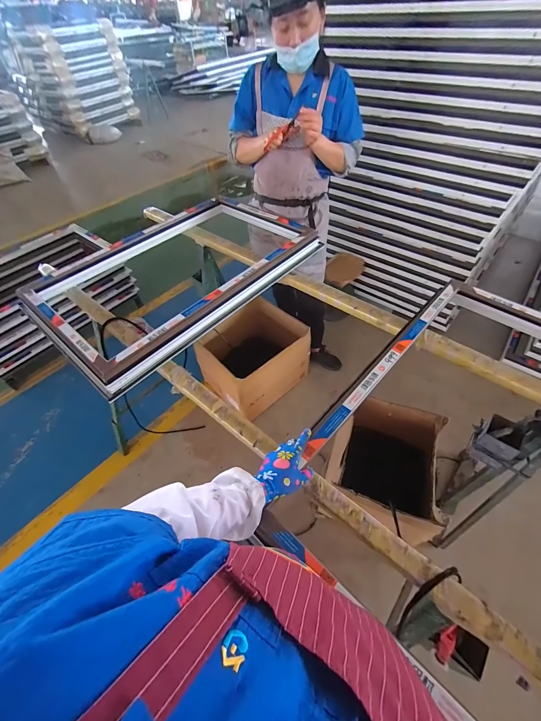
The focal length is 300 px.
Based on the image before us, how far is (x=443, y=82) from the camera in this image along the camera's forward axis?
129.6 cm

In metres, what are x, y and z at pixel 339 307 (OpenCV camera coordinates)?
(0.245, -0.188, 1.069)

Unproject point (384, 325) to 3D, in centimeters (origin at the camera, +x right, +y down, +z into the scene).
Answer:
(37.3, -11.5, 98.8)

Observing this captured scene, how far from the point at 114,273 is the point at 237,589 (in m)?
2.294

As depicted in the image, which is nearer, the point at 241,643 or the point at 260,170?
the point at 241,643

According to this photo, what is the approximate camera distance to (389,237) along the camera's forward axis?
6.183 feet

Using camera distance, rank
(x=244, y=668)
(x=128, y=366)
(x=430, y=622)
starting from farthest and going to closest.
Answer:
(x=128, y=366) > (x=430, y=622) > (x=244, y=668)

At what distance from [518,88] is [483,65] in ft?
0.553

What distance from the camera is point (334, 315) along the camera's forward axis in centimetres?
190.6

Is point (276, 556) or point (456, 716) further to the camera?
point (456, 716)

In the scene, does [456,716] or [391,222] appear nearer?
[456,716]

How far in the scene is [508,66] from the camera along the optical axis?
3.890ft

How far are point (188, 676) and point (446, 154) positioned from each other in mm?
2025

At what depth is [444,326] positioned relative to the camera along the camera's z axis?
2058mm

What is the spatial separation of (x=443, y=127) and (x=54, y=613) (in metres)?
2.005

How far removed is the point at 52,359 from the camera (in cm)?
207.2

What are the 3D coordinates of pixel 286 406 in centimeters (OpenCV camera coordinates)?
(9.4, 27.0, 177.4)

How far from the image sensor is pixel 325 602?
25.5cm

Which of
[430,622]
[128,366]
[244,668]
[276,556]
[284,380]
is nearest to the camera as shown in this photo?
[244,668]

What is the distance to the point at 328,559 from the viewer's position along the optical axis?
134.5 cm

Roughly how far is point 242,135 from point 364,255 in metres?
1.122

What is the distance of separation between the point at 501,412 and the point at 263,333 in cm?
136.7

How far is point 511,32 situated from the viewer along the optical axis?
1107 mm
